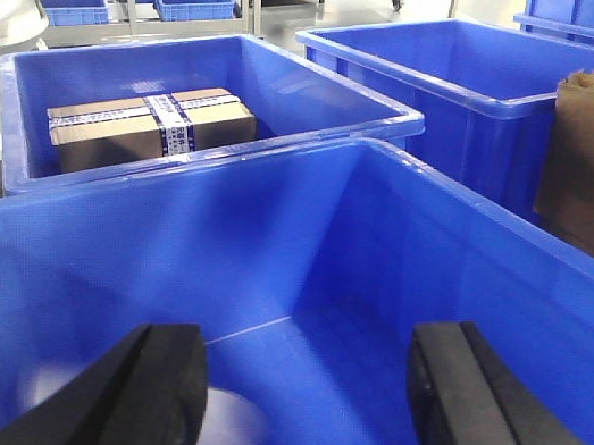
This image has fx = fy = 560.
estimated depth of the spot at pixel <575, 16>: 1.037 m
pixel of the taped cardboard box: <149, 127>
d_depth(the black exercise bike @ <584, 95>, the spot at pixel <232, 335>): Not found
blue bin position in the image: <325, 167>
depth to the spot at pixel <353, 384>: 0.438 m
